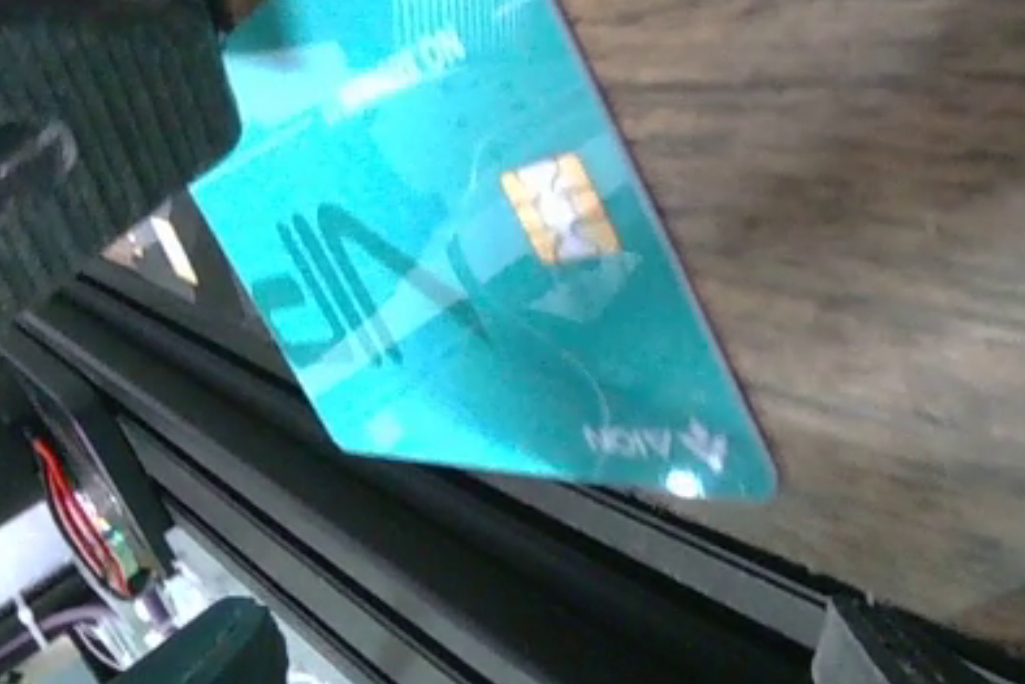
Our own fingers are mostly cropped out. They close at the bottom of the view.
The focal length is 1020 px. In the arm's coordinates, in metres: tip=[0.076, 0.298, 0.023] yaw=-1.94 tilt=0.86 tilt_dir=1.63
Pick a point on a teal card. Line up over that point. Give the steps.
Teal card: at (427, 206)
Where the gripper would land: (641, 584)
Gap right in the image ≈ -0.029 m
Gap up in the image ≈ 0.032 m
Image right, in the arm's axes = (cos(yaw), sin(yaw)) = (cos(-1.94), sin(-1.94)) = (-0.361, -0.933)
Image up, in the arm's axes = (-sin(yaw), cos(yaw)) = (0.933, -0.361)
Move = gap right × image right + gap up × image up = -0.029 × (-0.361, -0.933) + 0.032 × (0.933, -0.361) = (0.040, 0.016) m
Target = tip + move = (0.076, 0.298) + (0.040, 0.016) = (0.116, 0.314) m
Distance to move = √(0.040² + 0.016²) = 0.043 m
Lined up to begin with (within 0.02 m)? 0.043 ≥ 0.02, so no
